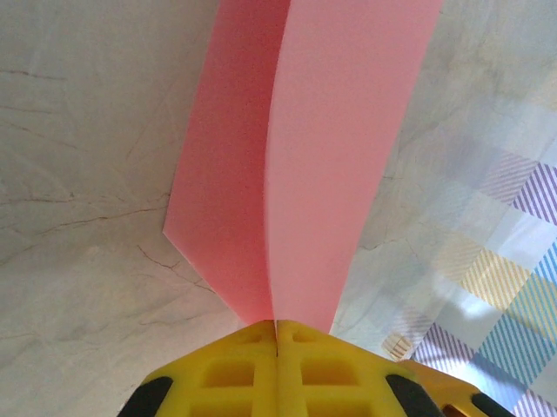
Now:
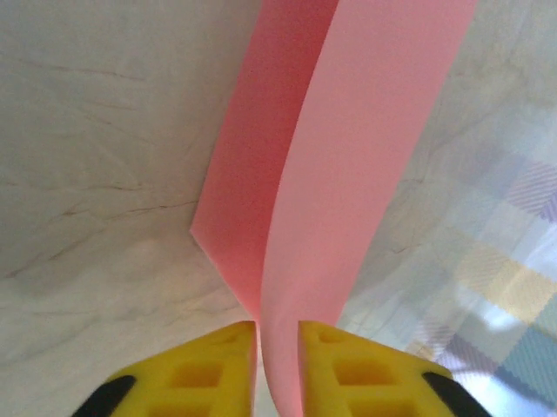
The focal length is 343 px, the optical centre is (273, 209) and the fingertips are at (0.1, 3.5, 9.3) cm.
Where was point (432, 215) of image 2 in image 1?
[405, 210]
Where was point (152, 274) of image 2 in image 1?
[98, 290]
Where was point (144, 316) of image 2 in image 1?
[92, 334]
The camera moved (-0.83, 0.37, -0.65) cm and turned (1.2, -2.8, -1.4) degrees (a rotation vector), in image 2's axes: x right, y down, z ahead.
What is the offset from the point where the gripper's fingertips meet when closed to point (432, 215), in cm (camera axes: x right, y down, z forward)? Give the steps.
In image 1: (405, 210)
Lens distortion: small
Without the rotation = (405, 210) rotated by (-1.2, 2.8, 1.4) degrees = (425, 221)
Parallax in x = 425 - 432 = -7 px, too small to triangulate
Estimated depth ≈ 23.0 cm
Right of the camera = (x - centre x) * depth / focal length = (432 - 273) * 23.0 / 343 = 10.7 cm
Down from the camera = (y - centre y) * depth / focal length = (215 - 209) * 23.0 / 343 = 0.4 cm
From the fingertips = (right, down, depth) - fingertips = (10.7, 0.4, 23.0) - (0.1, 3.5, 9.3) = (10.6, -3.1, 13.7) cm
Between the fingers? no
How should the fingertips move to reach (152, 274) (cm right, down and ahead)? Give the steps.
In image 1: (98, 290)
Lens distortion: small
Without the rotation = (98, 290) rotated by (-1.2, 2.8, 1.4) degrees = (116, 292)
Parallax in x = 116 - 152 = -36 px
Pixels from centre = 116 - 273 = -157 px
Depth = (focal length * move right - pixels from centre * move ahead) / parallax = (343 * (-0.83) - (-157) * (-0.65)) / (-36) = (-284.69 - 102.05) / (-36) = -386.74 / (-36) = 10.7 cm
Right of the camera = (x - centre x) * depth / focal length = (152 - 273) * 10.7 / 343 = -3.8 cm
Down from the camera = (y - centre y) * depth / focal length = (274 - 209) * 10.7 / 343 = 2.0 cm
From the fingertips = (right, down, depth) - fingertips = (-3.8, 2.0, 10.7) - (0.1, 3.5, 9.3) = (-3.9, -1.5, 1.4) cm
Between the fingers? no
